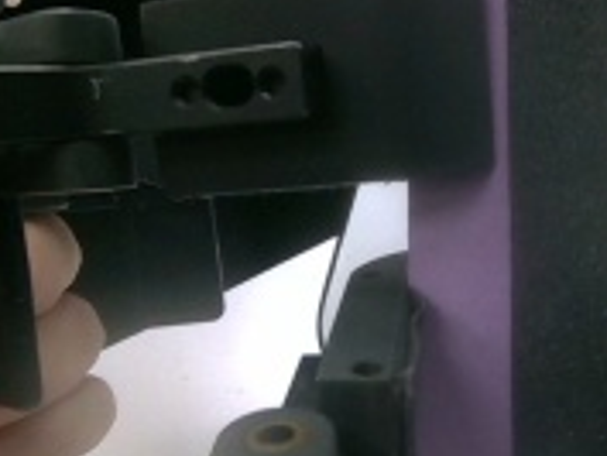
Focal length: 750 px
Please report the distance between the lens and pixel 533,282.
Maybe 78 mm.
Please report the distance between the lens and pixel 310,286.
Maybe 495 mm.
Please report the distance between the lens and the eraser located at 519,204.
Maybe 78 mm.
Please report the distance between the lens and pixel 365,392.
Maybe 68 mm.
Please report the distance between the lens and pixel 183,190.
Maybe 89 mm.
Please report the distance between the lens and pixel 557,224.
Maybe 78 mm.
